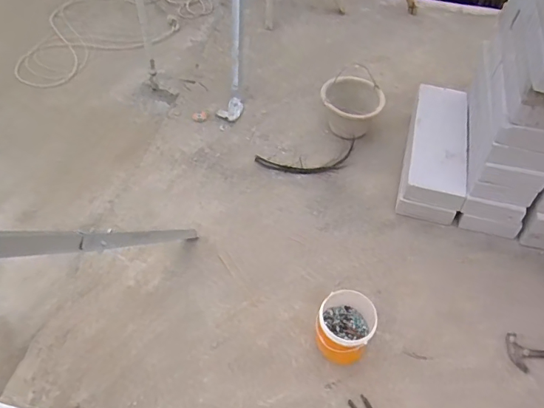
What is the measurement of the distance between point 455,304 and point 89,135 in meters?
1.59

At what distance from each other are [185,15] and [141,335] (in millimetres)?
1947

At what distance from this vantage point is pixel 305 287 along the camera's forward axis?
1.51 m

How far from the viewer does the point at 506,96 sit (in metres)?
1.48

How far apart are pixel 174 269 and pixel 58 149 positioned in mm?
829

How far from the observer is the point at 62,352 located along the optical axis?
4.512ft

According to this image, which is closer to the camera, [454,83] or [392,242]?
[392,242]

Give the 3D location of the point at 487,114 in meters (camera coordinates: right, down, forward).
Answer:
(0.751, -0.311, 1.591)

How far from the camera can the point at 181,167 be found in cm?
186.8

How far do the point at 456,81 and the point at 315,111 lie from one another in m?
0.81

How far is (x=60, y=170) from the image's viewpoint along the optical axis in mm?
1932

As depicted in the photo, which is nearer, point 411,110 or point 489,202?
point 489,202

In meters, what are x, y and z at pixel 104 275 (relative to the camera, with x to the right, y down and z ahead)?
(-0.527, 0.226, 1.533)

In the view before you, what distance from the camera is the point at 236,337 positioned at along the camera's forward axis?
54.58 inches

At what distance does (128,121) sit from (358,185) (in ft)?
3.43

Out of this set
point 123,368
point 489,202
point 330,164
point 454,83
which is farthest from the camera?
point 454,83

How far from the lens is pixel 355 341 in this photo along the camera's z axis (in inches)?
50.49

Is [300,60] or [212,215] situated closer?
[212,215]

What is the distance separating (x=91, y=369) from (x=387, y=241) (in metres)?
1.01

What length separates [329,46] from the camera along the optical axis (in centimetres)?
244.2

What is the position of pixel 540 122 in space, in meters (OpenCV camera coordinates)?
(0.786, -0.239, 1.323)

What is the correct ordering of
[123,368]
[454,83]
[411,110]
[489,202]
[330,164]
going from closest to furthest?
[123,368], [489,202], [330,164], [411,110], [454,83]

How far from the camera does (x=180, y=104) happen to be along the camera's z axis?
214.3cm
